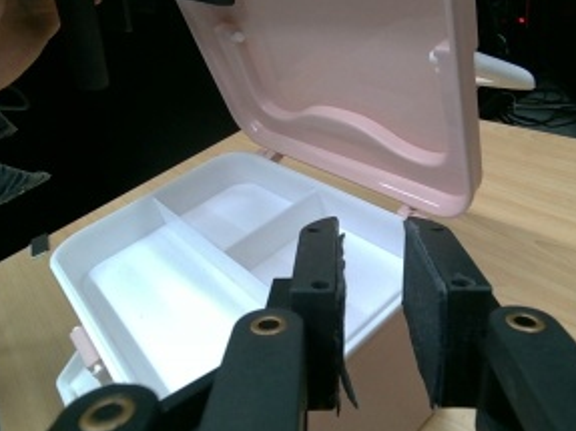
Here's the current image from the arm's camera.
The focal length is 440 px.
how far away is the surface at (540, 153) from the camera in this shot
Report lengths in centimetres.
That's 46.7 centimetres.
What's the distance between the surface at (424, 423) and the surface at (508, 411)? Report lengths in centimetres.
Somewhere around 23.5 centimetres.
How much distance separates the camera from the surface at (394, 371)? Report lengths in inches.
Depth: 8.5 inches.
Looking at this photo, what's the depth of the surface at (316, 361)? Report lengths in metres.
Roughly 0.075 metres from the viewpoint.
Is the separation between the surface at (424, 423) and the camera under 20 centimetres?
No.
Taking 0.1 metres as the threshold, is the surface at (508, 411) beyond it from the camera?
No.
